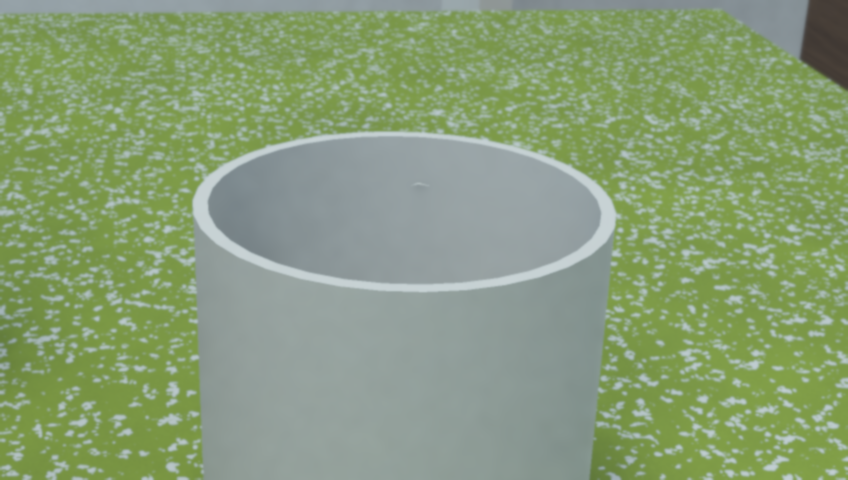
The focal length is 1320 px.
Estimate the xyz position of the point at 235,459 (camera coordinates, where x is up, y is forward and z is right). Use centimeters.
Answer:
(-4.5, 27.0, -3.9)

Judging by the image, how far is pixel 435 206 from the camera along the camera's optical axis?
323 millimetres

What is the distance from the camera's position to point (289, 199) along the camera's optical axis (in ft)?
1.023

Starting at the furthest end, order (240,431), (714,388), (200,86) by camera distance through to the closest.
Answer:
(200,86) > (714,388) > (240,431)

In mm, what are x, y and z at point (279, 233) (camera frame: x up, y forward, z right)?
(2, 313, -34)

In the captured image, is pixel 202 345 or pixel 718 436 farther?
pixel 718 436

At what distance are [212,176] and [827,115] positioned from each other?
1.350ft

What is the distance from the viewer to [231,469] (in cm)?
27.2

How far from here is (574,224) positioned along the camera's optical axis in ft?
0.976

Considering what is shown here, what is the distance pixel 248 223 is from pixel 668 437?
5.15 inches

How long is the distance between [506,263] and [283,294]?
0.292 feet

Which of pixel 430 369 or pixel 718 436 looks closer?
pixel 430 369

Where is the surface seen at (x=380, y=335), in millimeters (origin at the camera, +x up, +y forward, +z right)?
(-18, 242, -8)

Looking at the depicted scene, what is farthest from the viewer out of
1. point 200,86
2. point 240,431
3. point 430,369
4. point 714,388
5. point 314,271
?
point 200,86

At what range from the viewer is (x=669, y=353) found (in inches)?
15.65

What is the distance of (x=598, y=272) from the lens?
0.262 metres

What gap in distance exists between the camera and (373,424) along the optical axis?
250 millimetres

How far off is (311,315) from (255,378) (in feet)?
0.073

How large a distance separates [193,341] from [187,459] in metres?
0.064

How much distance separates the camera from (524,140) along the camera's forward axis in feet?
1.879

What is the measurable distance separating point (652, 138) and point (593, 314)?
1.077 ft

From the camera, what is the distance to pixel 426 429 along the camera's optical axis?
0.250 meters

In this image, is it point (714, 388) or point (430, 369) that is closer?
point (430, 369)
